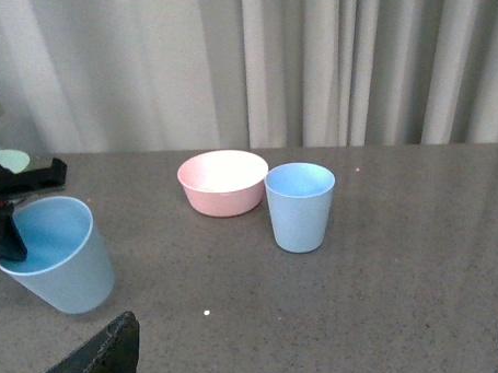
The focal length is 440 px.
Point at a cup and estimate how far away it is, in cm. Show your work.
Location: (299, 186)
Endpoints: (299, 163), (299, 252)
Apparent size = 252 − 163 = 89 px
True size ≈ 10.3 cm
Distance = focal length × true size / apparent size = 440 × 10.3 / 89 = 50.9 cm
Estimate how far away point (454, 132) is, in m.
0.748
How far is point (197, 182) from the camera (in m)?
0.611
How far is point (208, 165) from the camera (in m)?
0.625
